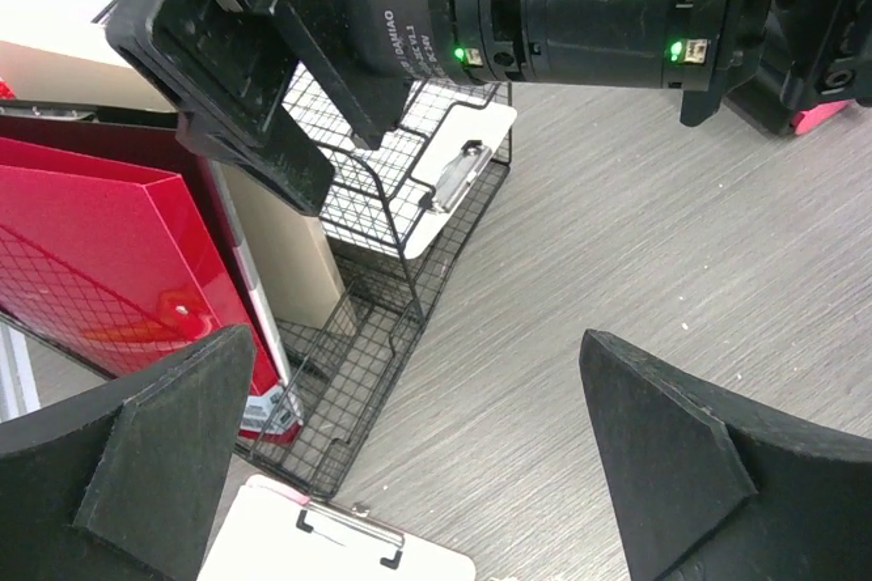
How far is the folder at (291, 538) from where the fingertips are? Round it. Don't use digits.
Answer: Forty-one centimetres.
